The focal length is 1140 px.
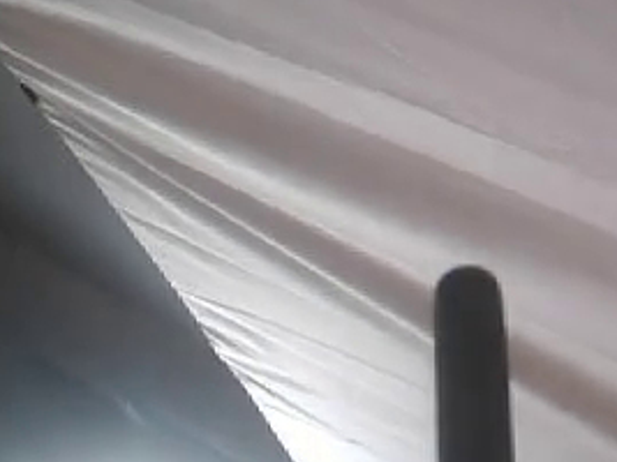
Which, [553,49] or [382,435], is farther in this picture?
[382,435]

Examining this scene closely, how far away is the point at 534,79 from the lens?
23.61 inches

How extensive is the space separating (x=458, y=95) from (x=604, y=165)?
3.73 inches

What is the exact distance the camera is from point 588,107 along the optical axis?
591 millimetres

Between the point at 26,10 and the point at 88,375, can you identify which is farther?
the point at 88,375

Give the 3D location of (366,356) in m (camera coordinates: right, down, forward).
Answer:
(0.064, 0.141, 1.271)

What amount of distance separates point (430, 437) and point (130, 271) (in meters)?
1.31

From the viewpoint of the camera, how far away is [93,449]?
3.73 metres

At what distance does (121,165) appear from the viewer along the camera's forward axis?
1.20 meters

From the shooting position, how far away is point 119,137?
3.675ft

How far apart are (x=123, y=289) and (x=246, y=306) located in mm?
1453

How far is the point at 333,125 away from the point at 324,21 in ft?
0.42

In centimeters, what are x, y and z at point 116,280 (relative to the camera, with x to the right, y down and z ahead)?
(-44.7, 12.0, 277.0)

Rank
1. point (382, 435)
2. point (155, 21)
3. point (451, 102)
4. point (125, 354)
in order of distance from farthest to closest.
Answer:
point (125, 354) > point (382, 435) > point (155, 21) > point (451, 102)

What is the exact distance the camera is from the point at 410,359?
117.5 cm

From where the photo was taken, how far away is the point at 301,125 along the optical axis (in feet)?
2.75

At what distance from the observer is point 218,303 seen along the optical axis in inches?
58.23
